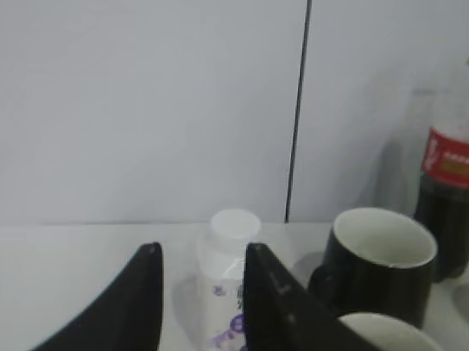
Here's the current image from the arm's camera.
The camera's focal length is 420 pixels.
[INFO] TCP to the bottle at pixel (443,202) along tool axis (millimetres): 256
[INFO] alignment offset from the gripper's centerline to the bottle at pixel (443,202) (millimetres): right by 226 / down by 102
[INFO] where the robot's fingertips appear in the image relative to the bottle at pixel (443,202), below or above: below
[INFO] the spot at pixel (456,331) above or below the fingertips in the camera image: below
